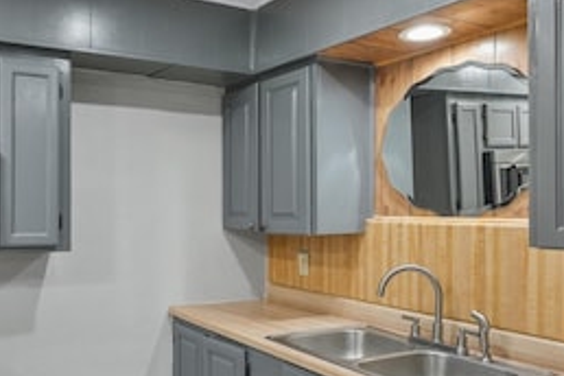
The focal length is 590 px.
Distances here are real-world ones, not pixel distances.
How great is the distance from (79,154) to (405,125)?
1.54 metres

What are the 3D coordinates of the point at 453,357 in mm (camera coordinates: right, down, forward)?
(608, 624, 2241)

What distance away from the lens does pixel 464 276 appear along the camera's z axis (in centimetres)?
239

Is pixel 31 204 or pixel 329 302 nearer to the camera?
pixel 31 204

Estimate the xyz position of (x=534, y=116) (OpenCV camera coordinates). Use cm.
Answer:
(71, -20, 185)

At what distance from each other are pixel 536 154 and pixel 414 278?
3.03 ft

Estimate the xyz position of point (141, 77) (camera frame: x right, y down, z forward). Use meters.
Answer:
(-0.74, -0.56, 3.03)

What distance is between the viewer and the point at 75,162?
2.84 m

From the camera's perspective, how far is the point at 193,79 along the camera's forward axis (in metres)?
3.13

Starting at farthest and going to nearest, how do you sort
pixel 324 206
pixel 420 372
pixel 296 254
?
pixel 296 254, pixel 324 206, pixel 420 372

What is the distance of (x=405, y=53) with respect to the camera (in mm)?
2713

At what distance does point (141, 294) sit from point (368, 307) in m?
1.15

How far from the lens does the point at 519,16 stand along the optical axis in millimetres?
2224

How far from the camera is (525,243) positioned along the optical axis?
7.17 ft

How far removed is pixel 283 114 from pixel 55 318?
1480mm

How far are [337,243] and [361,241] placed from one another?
165 mm

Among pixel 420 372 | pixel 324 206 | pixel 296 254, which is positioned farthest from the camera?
pixel 296 254

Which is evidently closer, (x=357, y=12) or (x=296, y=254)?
(x=357, y=12)

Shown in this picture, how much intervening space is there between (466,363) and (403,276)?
540 millimetres

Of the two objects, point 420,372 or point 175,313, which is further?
point 175,313

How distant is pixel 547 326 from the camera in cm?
211

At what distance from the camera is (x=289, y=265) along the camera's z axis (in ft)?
10.9

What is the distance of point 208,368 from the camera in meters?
2.71
